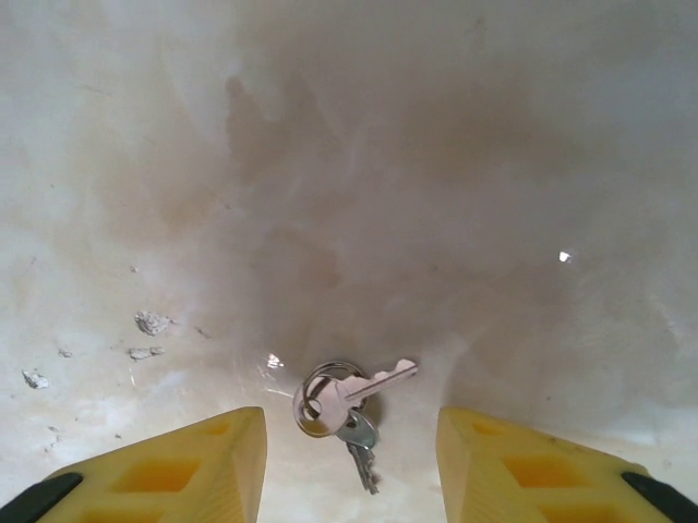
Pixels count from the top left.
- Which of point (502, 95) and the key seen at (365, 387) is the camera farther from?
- The key seen at (365, 387)
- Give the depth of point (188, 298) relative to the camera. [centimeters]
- 9.9 cm
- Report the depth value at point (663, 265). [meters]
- 0.076 m
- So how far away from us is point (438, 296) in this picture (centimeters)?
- 8.6 cm
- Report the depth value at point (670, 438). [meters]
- 0.088 m
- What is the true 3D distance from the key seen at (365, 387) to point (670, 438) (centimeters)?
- 6.4 cm
